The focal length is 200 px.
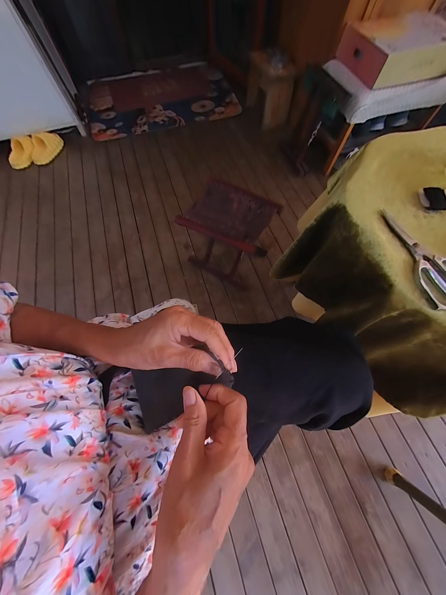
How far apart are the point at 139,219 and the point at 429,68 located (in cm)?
140.5

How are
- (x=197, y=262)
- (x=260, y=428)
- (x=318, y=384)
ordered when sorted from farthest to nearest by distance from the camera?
(x=197, y=262), (x=260, y=428), (x=318, y=384)

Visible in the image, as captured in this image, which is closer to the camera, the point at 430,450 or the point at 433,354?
the point at 433,354

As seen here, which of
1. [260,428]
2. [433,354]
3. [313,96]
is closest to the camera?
[260,428]

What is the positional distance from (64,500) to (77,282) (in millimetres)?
937

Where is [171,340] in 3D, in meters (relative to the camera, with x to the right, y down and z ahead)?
(-0.052, 0.044, 0.205)

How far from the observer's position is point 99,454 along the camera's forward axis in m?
0.197

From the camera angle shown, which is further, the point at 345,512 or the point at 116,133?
the point at 116,133

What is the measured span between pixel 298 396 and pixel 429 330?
21.9cm

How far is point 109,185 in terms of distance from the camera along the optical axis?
1.010 m

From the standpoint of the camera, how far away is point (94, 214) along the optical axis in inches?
39.57

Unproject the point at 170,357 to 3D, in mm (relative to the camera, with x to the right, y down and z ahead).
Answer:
(-52, 59, 200)

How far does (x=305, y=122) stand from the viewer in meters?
1.129

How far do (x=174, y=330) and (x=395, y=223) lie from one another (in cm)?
40.4

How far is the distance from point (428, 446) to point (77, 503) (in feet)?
3.324

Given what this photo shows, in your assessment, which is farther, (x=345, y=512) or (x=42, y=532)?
(x=345, y=512)

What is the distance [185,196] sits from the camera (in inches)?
43.20

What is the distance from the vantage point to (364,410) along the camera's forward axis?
296mm

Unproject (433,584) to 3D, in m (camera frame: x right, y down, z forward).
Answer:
(0.583, 0.794, 0.559)

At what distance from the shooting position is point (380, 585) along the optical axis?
1.819ft

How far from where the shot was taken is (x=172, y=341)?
206 millimetres

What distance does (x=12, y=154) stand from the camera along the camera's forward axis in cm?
98.5

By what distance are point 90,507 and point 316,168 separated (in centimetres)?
154.9
